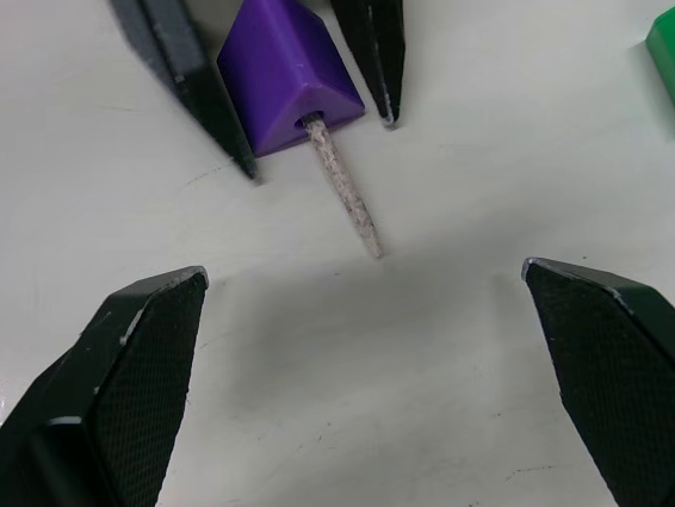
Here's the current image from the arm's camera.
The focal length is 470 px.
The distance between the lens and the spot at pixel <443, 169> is 0.126 meters.
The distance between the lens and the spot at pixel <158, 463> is 0.075 meters.
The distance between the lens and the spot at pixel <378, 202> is 0.124 meters.
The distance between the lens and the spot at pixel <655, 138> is 0.132 meters.
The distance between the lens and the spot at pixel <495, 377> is 0.119 meters.
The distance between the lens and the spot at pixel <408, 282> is 0.122 meters.
